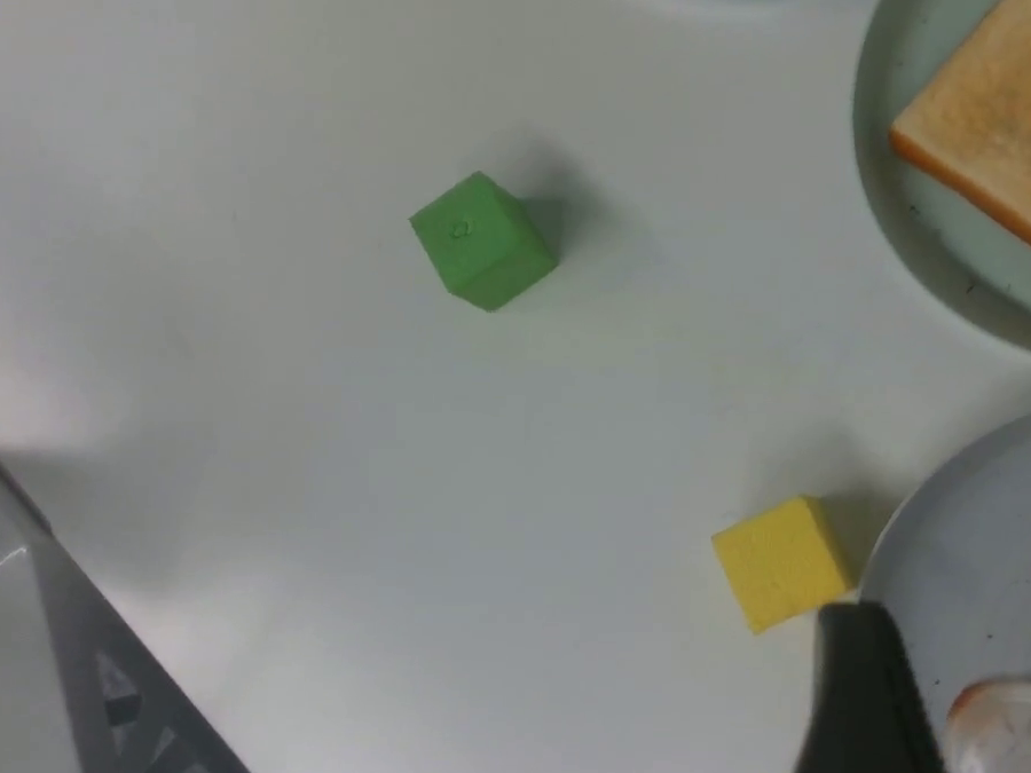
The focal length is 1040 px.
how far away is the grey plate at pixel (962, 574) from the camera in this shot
0.348 metres
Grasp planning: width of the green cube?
0.040 metres
